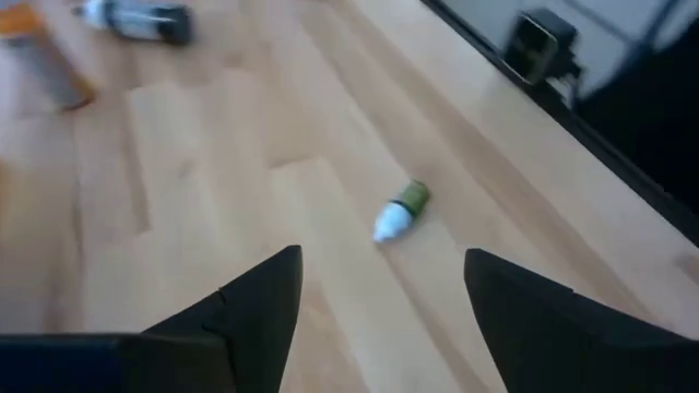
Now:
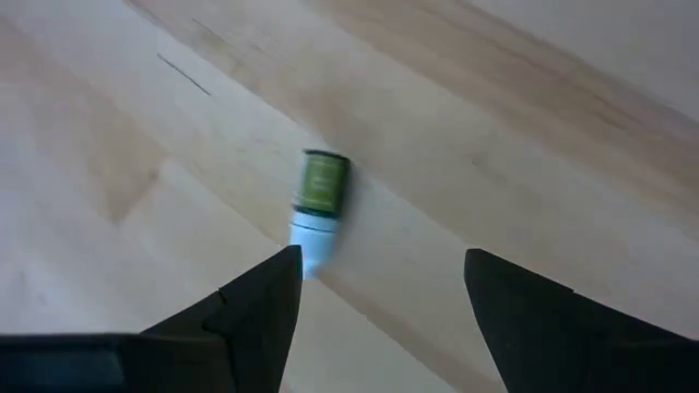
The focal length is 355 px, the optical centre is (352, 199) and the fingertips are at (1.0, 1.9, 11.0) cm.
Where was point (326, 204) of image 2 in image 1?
[412, 206]
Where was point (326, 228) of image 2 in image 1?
[407, 217]
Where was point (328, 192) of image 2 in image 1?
[415, 200]
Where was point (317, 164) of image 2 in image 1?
[416, 184]
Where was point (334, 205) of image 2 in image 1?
[416, 209]
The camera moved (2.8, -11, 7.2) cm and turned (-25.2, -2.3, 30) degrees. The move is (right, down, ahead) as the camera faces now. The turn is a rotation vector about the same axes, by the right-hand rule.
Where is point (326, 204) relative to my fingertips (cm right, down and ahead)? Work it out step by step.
Match in image 1: (412, 206)
Lens distortion: small
With the camera's turn undone = (412, 206) rotated by (25.2, 2.3, -30) degrees = (385, 7)
Parallax in y = 7 - 204 = -197 px
Pixels from centre = 7 - 199 = -192 px
Depth = (focal length · move down - pixels from centre · move ahead) / parallax = (355 · (-11) - (-192) · 7.2) / (-197) = (-3905 - (-1382.4)) / (-197) = -2522.6 / (-197) = 12.8 cm
Right of the camera = (x - centre x) · depth / focal length = (326 - 352) · 12.8 / 355 = -0.9 cm
Down from the camera = (y - centre y) · depth / focal length = (204 - 199) · 12.8 / 355 = 0.2 cm
From the fingertips = (right, down, depth) - fingertips = (-0.9, 0.2, 12.8) - (1.0, 1.9, 11.0) = (-1.9, -1.7, 1.8) cm
Between the fingers? no
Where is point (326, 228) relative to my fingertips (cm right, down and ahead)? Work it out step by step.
Match in image 1: (407, 217)
Lens distortion: small
With the camera's turn undone = (407, 217) rotated by (25.2, 2.3, -30) degrees = (386, 22)
Parallax in y = 22 - 228 = -206 px
Pixels from centre = 22 - 199 = -177 px
Depth = (focal length · move down - pixels from centre · move ahead) / parallax = (355 · (-11) - (-177) · 7.2) / (-206) = (-3905 - (-1274.4)) / (-206) = -2630.6 / (-206) = 12.8 cm
Right of the camera = (x - centre x) · depth / focal length = (326 - 352) · 12.8 / 355 = -0.9 cm
Down from the camera = (y - centre y) · depth / focal length = (228 - 199) · 12.8 / 355 = 1.0 cm
From the fingertips = (right, down, depth) - fingertips = (-0.9, 1.0, 12.8) - (1.0, 1.9, 11.0) = (-1.9, -0.9, 1.8) cm
Between the fingers? no
